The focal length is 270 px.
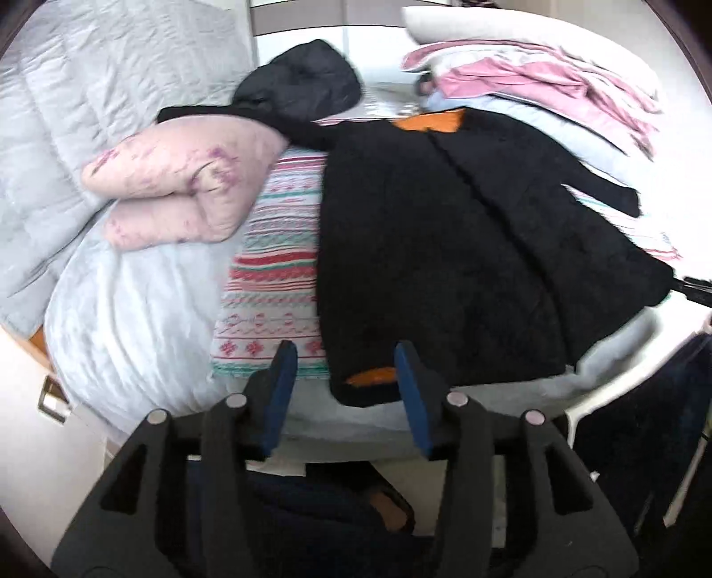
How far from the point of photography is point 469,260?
301mm

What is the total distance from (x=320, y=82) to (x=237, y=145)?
1.716ft

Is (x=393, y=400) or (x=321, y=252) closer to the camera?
(x=393, y=400)

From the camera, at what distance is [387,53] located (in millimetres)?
1474

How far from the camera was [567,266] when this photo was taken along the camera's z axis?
0.288 m

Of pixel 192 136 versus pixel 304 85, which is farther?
pixel 304 85

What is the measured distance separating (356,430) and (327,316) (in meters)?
0.117

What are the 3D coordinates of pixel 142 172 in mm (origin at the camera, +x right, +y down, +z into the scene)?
(-271, -146, 270)

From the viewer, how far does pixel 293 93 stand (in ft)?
2.139

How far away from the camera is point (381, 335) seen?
0.253 m

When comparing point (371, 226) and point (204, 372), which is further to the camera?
point (371, 226)

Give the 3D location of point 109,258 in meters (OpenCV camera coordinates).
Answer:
(-0.420, -0.043, 0.353)

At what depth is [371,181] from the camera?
42.8cm

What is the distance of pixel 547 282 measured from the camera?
0.920ft

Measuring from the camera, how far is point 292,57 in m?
0.656

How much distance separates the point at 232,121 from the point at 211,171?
6.14 inches

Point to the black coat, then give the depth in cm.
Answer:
(445, 249), 31.3 cm

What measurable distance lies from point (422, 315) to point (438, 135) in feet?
1.469
